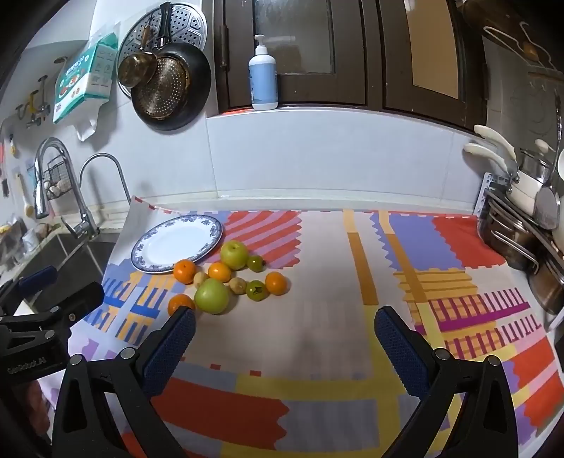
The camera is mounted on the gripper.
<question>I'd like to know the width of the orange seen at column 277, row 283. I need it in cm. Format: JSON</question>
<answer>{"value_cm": 3.2}</answer>
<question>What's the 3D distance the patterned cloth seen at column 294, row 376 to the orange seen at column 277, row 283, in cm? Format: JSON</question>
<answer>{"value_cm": 13.5}</answer>
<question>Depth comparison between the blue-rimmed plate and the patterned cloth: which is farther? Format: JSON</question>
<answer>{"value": "blue-rimmed plate"}</answer>
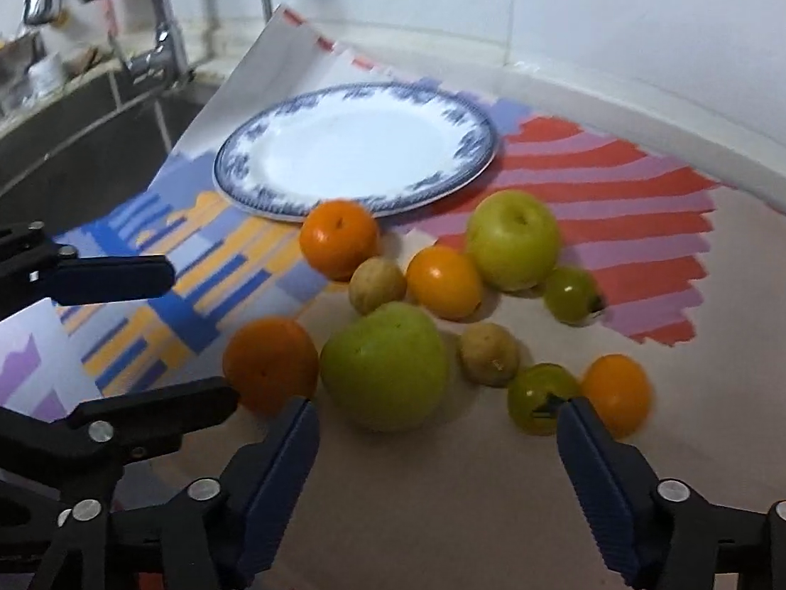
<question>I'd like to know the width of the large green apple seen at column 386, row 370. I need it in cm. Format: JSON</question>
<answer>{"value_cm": 4.6}</answer>
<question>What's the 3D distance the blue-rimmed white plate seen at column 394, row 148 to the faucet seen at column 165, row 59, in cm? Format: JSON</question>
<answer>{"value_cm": 46.1}</answer>
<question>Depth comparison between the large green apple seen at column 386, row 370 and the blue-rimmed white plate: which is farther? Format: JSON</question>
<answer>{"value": "blue-rimmed white plate"}</answer>
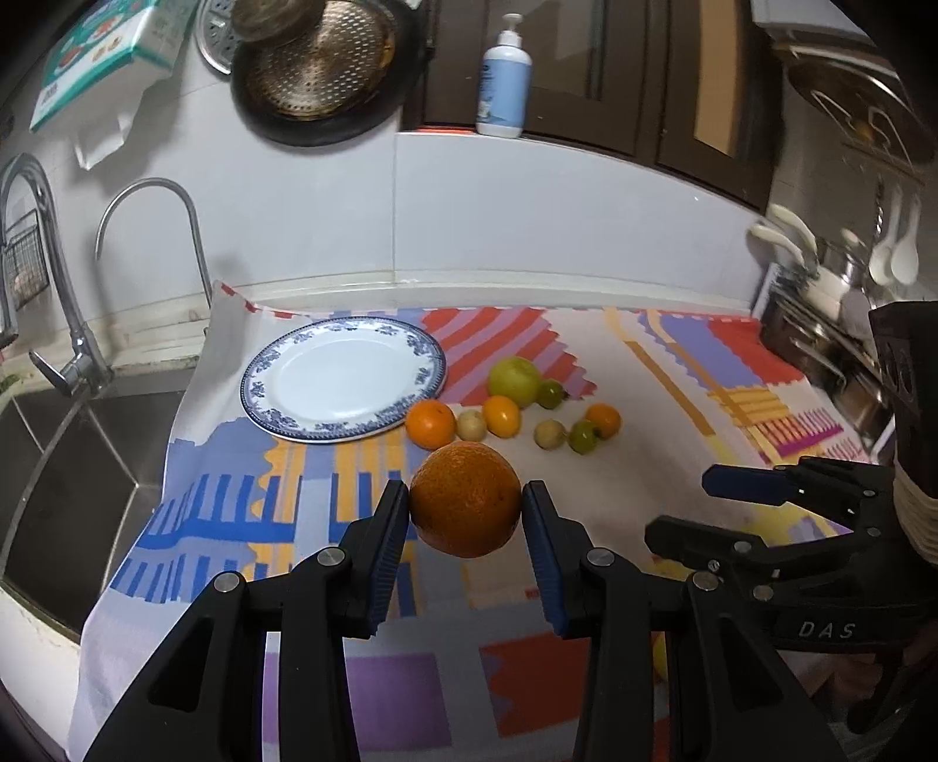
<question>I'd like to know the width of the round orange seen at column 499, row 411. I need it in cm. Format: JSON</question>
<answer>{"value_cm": 3.2}</answer>
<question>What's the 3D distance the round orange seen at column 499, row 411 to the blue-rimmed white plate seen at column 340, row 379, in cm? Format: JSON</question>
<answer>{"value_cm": 17.2}</answer>
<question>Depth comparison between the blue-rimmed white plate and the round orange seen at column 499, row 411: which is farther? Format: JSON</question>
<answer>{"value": "blue-rimmed white plate"}</answer>
